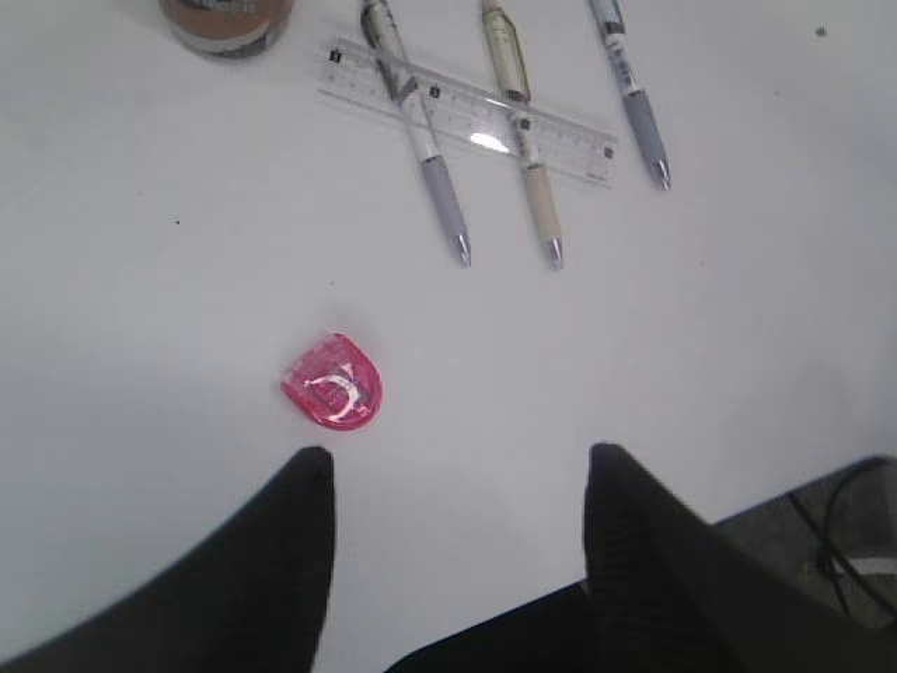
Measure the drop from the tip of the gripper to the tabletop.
20.8 centimeters
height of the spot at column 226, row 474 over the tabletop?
0.0 centimeters
